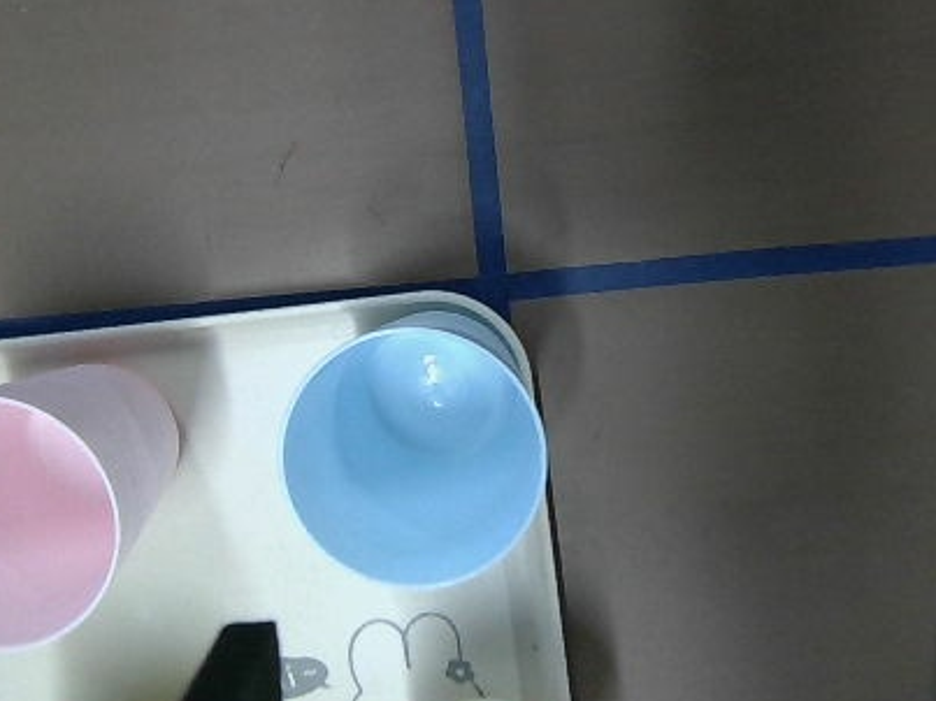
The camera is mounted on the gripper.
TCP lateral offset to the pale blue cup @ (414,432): Left 2 in
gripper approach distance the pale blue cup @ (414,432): 9 in
